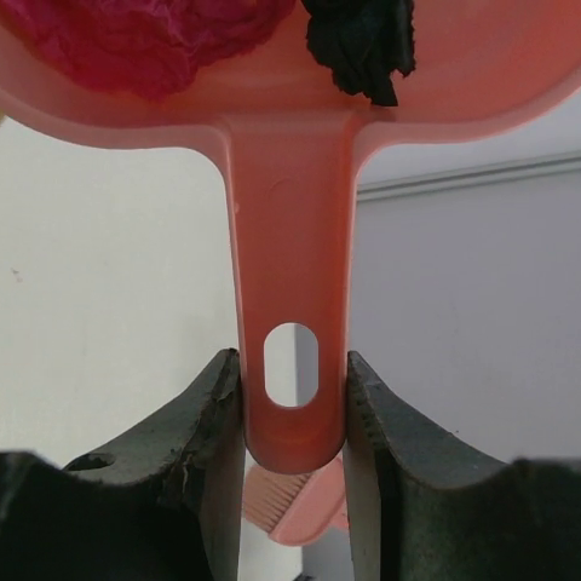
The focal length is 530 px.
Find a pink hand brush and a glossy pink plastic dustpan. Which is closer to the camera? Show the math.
Pink hand brush: at (295, 505), depth ≈ 58.6 cm
Glossy pink plastic dustpan: at (510, 53), depth ≈ 11.3 cm
Compare the depths: 11.3 < 58.6
Answer: glossy pink plastic dustpan
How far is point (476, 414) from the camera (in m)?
0.91
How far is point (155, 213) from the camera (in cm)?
62.9
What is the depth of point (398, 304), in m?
0.97
